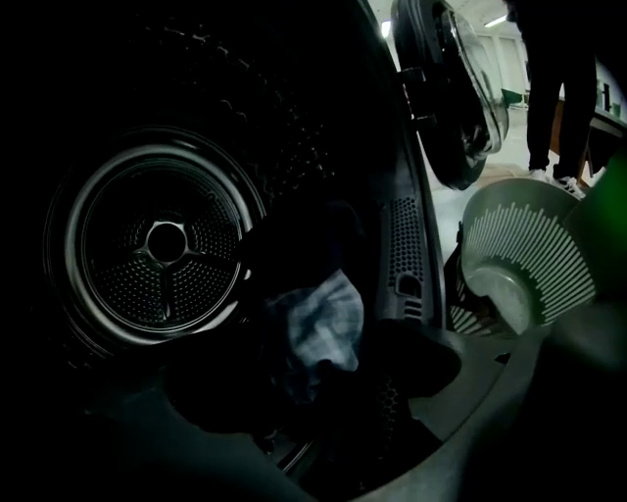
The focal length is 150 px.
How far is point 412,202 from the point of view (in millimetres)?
179

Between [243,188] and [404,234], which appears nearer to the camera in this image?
[404,234]

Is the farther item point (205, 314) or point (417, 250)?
point (205, 314)

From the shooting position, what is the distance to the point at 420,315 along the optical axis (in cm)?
11.8

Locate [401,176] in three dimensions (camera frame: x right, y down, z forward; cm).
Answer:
(11.6, -10.3, 17.8)

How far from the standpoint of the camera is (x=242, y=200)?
1.348 feet

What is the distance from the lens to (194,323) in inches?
11.69

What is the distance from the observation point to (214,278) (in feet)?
1.151

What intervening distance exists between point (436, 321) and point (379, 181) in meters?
0.193

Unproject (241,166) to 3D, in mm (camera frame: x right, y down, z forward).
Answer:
(-230, -258, 387)

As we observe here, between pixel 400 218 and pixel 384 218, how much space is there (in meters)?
0.020

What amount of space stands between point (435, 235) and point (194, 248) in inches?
19.19

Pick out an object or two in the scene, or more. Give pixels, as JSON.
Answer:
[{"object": "blue-and-white checked cloth", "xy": [318, 329]}]

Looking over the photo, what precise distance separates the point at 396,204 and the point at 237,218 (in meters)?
0.419

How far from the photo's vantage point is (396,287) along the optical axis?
13.3 cm

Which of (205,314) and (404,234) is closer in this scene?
(404,234)

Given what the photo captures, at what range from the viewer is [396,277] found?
0.460 ft

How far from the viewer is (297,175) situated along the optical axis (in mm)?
352
